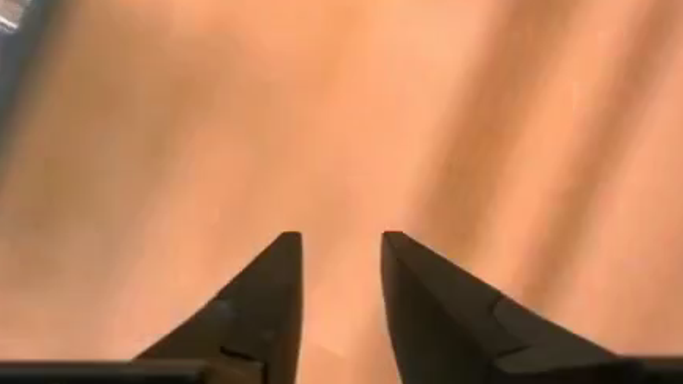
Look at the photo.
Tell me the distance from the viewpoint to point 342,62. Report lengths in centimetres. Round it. 25
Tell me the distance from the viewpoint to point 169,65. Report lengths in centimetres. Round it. 24
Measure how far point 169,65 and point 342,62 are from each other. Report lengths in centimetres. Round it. 9
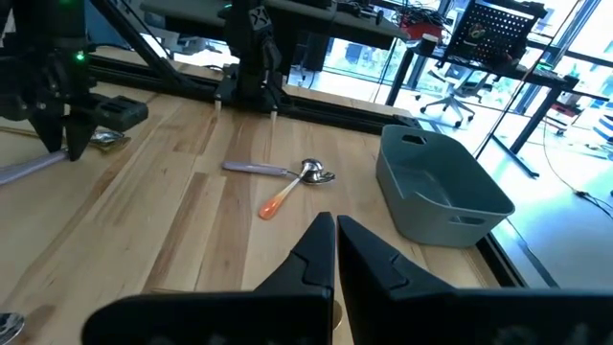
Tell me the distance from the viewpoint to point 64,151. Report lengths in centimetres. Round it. 39
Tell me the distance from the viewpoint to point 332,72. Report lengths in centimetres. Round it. 355
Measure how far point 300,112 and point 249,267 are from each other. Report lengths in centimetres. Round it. 39
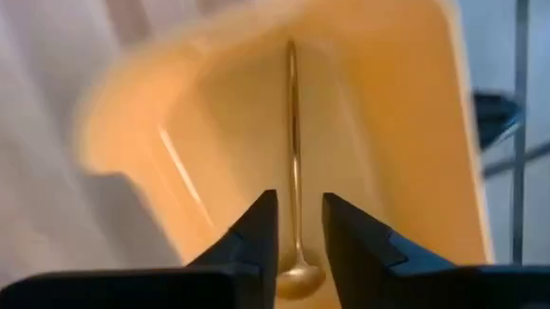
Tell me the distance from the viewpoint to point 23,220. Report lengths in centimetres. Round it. 16
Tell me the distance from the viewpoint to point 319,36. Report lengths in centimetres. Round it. 18
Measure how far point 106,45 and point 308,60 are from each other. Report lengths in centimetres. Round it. 11
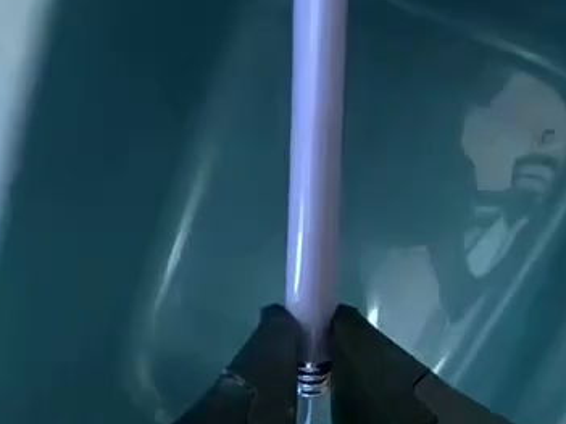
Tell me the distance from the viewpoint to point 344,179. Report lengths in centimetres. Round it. 17
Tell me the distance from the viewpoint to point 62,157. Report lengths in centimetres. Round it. 12
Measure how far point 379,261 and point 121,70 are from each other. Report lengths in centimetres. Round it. 10
